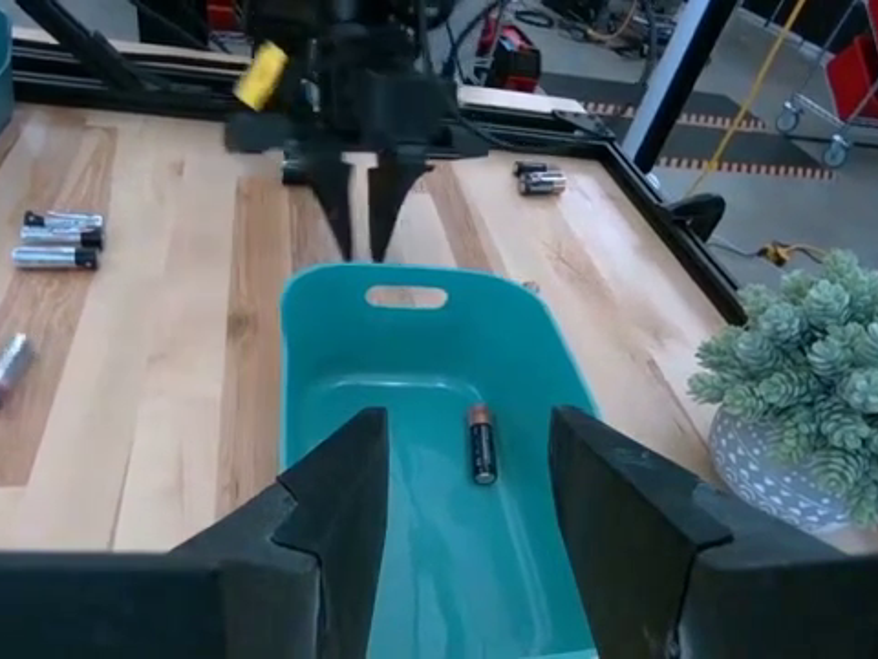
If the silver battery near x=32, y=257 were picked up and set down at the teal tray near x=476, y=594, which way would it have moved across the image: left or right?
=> Right
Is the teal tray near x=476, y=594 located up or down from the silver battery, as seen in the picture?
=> Down
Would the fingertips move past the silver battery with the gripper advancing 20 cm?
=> No
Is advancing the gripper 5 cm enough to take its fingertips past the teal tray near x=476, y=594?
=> No
